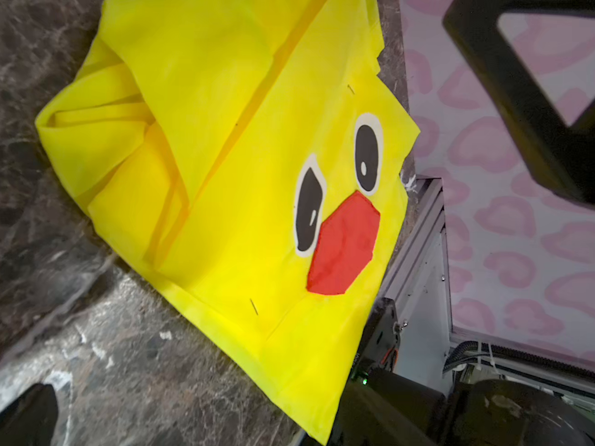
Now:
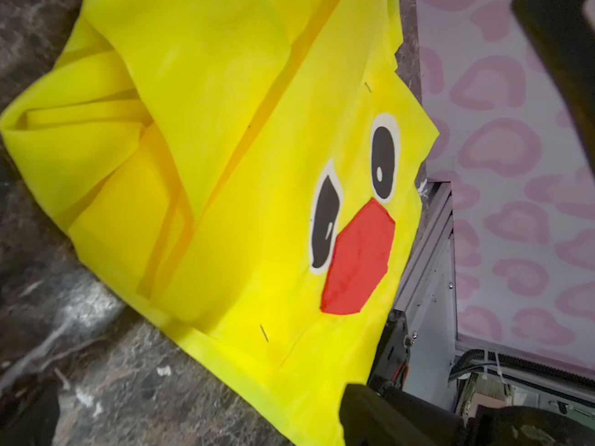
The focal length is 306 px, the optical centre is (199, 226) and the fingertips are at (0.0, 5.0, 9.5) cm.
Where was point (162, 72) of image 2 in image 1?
[162, 80]
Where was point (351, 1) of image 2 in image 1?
[328, 14]
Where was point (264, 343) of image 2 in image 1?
[253, 315]
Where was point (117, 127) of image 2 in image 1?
[126, 125]
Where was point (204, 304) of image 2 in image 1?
[198, 274]
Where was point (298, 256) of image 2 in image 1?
[283, 239]
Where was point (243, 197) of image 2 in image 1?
[229, 184]
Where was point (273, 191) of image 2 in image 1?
[256, 180]
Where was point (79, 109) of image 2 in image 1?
[96, 110]
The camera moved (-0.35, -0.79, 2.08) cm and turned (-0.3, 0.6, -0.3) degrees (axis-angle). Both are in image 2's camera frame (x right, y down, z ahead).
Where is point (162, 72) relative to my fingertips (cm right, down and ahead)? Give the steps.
Match in image 1: (162, 80)
Lens distortion: small
Without the rotation = (162, 80) rotated by (0.3, -0.6, 0.3) degrees = (159, 78)
Shift in y = 78 - 72 = 6 px, too small to triangulate
Depth ~ 8.5 cm
Right of the camera ~ -1.0 cm
Down from the camera ~ -4.0 cm
Offset = (right, down, depth) - fingertips = (-1.0, -4.0, 8.5) - (0.0, 5.0, 9.5) = (-1.0, -9.0, -1.0) cm
Would the fingertips close on that exact spot? no
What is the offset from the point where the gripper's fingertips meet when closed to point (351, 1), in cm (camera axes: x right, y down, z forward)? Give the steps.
Match in image 1: (328, 14)
Lens distortion: small
Without the rotation = (328, 14) rotated by (0.3, -0.6, 0.3) degrees = (326, 13)
Shift in x = 326 - 351 = -25 px
Pixels from centre = 326 - 199 = 127 px
Depth = (focal length * move right - pixels from centre * move ahead) / shift = (306 * (-0.35) - 127 * 2.08) / (-25) = (-107.1 - 264.16) / (-25) = -371.26 / (-25) = 14.9 cm
Right of the camera ~ 7.5 cm
Down from the camera ~ -10.3 cm
Offset = (right, down, depth) - fingertips = (7.5, -10.3, 14.9) - (0.0, 5.0, 9.5) = (7.5, -15.3, 5.4) cm
Would the fingertips close on that exact spot? no
